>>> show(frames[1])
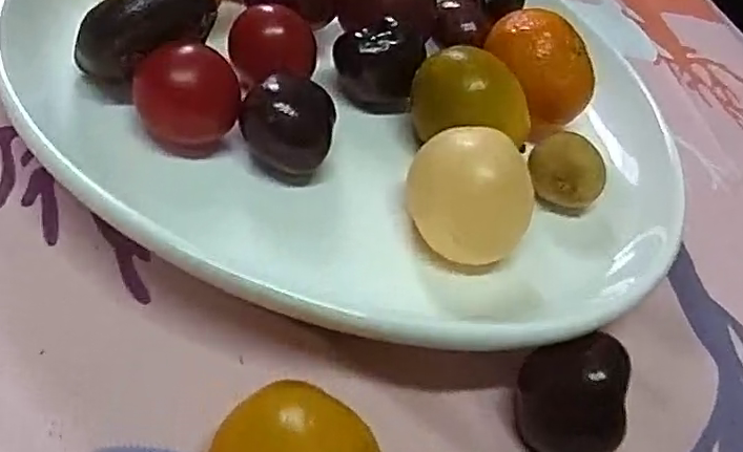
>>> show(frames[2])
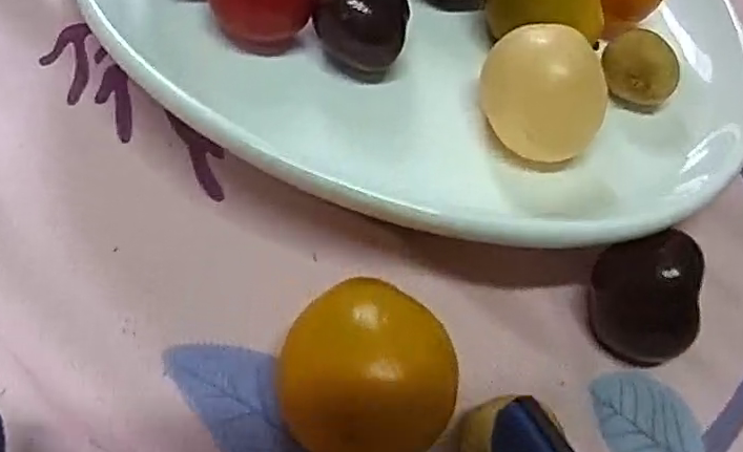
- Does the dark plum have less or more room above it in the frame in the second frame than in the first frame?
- Less
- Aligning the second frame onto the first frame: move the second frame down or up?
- Down
